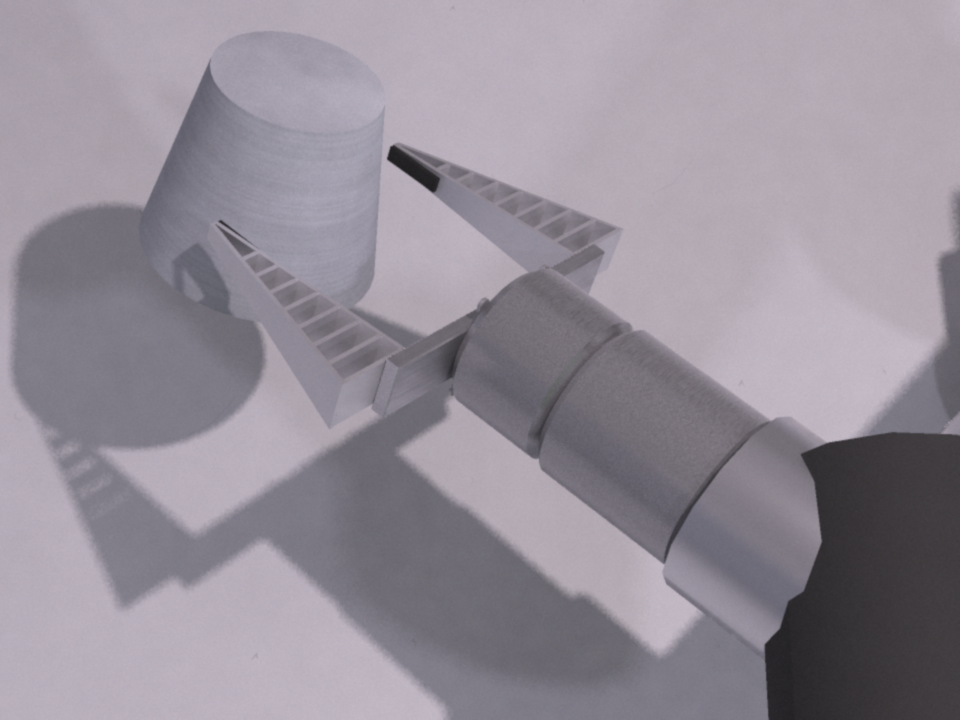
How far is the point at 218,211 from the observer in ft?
2.19

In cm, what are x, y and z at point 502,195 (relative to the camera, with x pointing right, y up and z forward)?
(0.9, 6.2, 71.9)

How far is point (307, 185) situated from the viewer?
66.2cm

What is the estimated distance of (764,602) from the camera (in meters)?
0.58

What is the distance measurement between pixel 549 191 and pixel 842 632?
38.3 cm

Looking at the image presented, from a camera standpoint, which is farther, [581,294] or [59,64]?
[59,64]

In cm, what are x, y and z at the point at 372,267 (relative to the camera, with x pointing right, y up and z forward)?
(-4.1, 3.5, 71.6)

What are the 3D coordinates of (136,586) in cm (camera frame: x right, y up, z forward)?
(-14.4, -9.5, 79.6)

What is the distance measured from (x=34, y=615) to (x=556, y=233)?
0.28 meters

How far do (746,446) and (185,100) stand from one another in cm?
42.3

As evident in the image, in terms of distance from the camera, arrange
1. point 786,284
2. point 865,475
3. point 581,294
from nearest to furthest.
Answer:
1. point 865,475
2. point 581,294
3. point 786,284

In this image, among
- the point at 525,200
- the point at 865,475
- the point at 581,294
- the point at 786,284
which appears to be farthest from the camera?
the point at 786,284

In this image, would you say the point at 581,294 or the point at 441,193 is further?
the point at 441,193

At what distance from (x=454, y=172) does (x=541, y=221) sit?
1.50 inches

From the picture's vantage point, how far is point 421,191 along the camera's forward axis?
89.5cm

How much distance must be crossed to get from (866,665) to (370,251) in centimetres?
25.4

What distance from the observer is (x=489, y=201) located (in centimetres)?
70.4

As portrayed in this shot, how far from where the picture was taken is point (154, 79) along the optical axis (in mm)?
922

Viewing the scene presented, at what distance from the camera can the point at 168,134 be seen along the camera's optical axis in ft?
2.97

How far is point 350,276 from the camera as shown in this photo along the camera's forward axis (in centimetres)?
69.7

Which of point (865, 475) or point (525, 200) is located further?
point (525, 200)

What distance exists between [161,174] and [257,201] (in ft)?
0.17

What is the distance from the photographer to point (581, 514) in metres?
0.82
